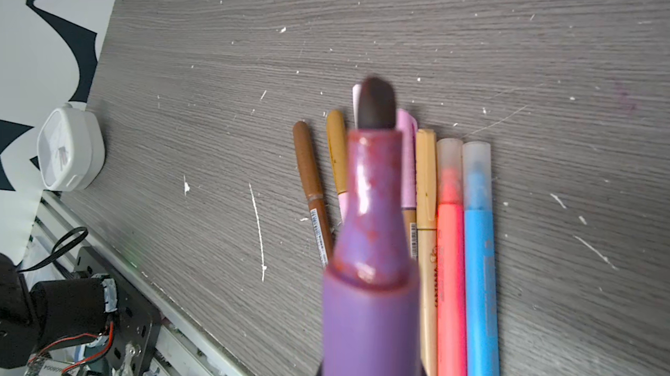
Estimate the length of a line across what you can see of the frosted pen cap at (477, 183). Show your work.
Real size ≈ 3.5 cm
Edges: (476, 141), (478, 209)
Size in pixels = √((478 − 476)² + (209 − 141)²) = 68 px
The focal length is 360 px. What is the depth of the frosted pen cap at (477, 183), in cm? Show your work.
Distance from the camera = focal length × real size / size in pixels = 360 × 3.5 / 68 = 18.5 cm
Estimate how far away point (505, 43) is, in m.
0.21
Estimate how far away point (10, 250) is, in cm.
55.6
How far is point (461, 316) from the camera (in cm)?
18.8
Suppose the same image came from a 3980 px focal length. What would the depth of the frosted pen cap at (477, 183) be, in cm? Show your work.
Distance from the camera = focal length × real size / size in pixels = 3980 × 3.5 / 68 = 204.9 cm
